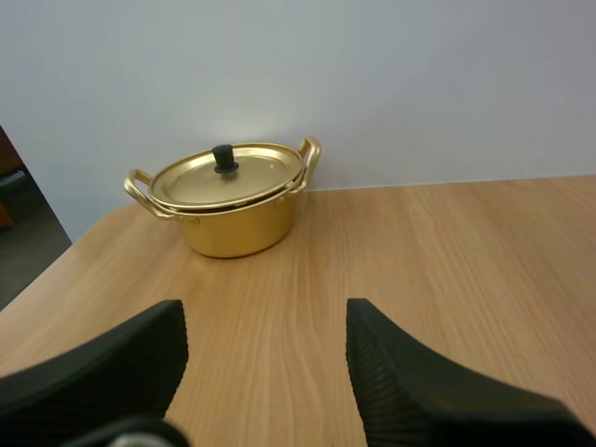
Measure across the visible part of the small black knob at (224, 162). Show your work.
Actual size ≈ 3.1 cm
Edges: (221, 144), (227, 173)
Size in the image = √((227 − 221)² + (173 − 144)²) = 30 px
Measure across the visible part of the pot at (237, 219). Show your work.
Actual size ≈ 12.1 cm
Edges: (220, 145), (230, 257)
Size in the image = √((230 − 220)² + (257 − 145)²) = 112 px
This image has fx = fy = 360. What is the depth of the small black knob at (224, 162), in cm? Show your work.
Distance = focal length × actual size / size in the image = 360 × 3.1 / 30 = 37.2 cm
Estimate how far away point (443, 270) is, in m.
0.336
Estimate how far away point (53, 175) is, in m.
0.523
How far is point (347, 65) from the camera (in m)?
0.415
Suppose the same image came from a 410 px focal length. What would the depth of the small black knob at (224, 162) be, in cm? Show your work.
Distance = focal length × actual size / size in the image = 410 × 3.1 / 30 = 42.4 cm
